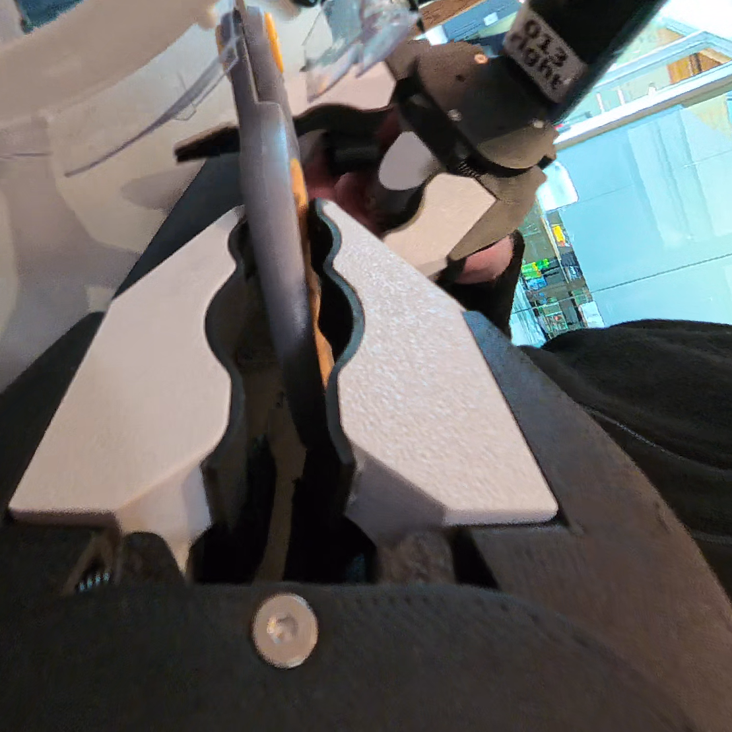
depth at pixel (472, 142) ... 22.0 cm
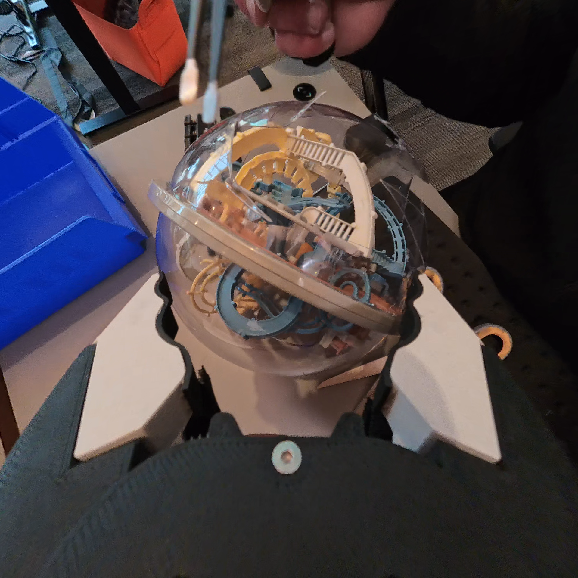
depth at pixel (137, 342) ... 8.1 cm
